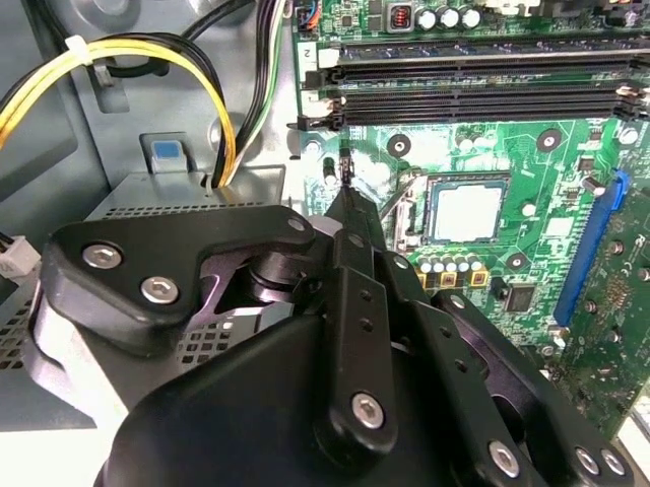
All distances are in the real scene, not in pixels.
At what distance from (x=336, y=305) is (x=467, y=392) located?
0.031 meters

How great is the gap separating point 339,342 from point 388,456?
21 mm

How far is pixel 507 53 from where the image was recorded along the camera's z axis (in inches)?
6.00

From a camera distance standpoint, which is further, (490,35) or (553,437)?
(490,35)

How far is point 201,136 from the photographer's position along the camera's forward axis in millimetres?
210

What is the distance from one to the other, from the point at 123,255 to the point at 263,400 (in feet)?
0.124

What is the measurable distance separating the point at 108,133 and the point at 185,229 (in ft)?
0.500

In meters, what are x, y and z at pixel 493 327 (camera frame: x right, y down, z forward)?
(0.050, 0.026, 0.118)

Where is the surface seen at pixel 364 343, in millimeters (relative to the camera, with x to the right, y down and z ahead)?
(8, 20, 79)

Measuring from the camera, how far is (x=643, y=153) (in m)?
0.204

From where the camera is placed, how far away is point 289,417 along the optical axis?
6.5 cm

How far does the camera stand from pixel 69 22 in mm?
180

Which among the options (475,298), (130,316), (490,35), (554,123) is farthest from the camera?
(475,298)

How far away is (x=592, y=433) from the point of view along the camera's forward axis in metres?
0.090

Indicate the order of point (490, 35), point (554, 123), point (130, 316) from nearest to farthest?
point (130, 316) → point (490, 35) → point (554, 123)

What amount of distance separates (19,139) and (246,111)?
9.6 centimetres

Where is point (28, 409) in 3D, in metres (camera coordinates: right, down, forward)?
(-0.072, 0.042, 0.098)

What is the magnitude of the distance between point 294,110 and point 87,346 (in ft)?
0.524

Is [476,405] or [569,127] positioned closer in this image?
[476,405]

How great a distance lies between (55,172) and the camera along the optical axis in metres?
0.181

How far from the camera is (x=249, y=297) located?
0.381 feet

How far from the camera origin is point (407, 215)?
0.221 metres

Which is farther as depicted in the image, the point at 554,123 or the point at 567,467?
the point at 554,123
